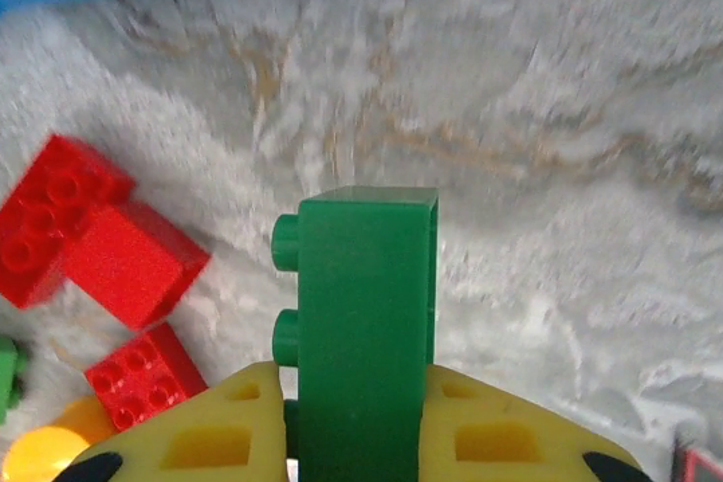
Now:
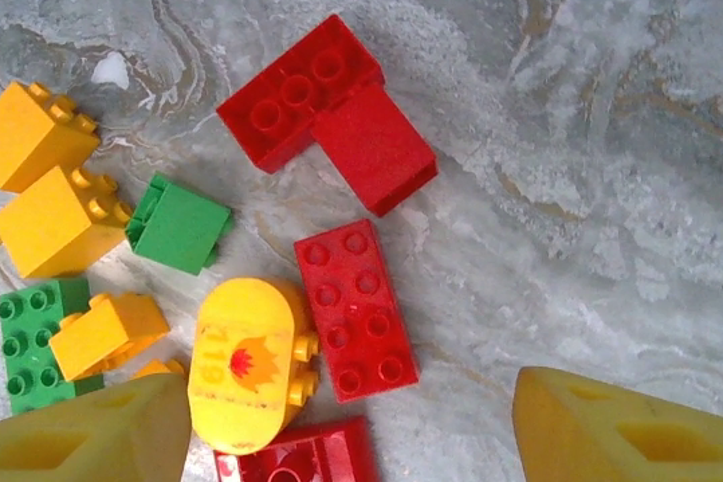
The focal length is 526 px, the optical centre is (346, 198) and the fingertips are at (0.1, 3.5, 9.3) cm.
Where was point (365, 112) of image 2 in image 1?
[109, 234]
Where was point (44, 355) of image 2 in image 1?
out of view
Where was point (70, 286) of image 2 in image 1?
out of view
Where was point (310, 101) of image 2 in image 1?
[57, 228]
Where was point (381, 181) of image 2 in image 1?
[139, 303]
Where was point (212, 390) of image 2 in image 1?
out of view
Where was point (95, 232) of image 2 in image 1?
out of view
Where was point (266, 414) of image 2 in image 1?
out of view
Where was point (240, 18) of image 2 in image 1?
out of view
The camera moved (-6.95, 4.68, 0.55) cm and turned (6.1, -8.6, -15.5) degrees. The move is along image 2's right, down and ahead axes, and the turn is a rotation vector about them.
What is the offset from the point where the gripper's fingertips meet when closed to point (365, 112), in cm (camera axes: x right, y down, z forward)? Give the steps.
Same point in image 1: (109, 234)
Lens distortion: small
With the camera's turn undone = (109, 234) rotated by (-6.1, 8.6, 15.5) degrees = (188, 235)
Disparity in x = 188 − 365 = -177 px
Pixels from centre = 188 − 346 = -158 px
Depth = (focal length × move right − pixels from centre × move ahead) ÷ disparity = (526 × (-6.95) − (-158) × 0.55) ÷ (-177) = (-3655.7 − (-86.9)) ÷ (-177) = -3568.8 ÷ (-177) = 20.2 cm
Right of the camera = (x − centre x) × depth ÷ focal length = (365 − 346) × 20.2 ÷ 526 = 0.7 cm
Down from the camera = (y − centre y) × depth ÷ focal length = (112 − 198) × 20.2 ÷ 526 = -3.3 cm
Offset = (right, down, depth) − fingertips = (0.7, -3.3, 20.2) − (0.1, 3.5, 9.3) = (0.6, -6.8, 10.9) cm
Would the fingertips close on that exact spot? no
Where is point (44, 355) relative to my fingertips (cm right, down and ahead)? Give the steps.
Same point in image 1: out of view, so can't triangulate
Estimated depth ≈ 21.8 cm
Right of the camera ≈ -12.7 cm
Down from the camera ≈ 6.6 cm
Offset = (right, down, depth) − fingertips = (-12.7, 6.6, 21.8) − (0.1, 3.5, 9.3) = (-12.8, 3.1, 12.5) cm
Would the fingertips close on that exact spot? no
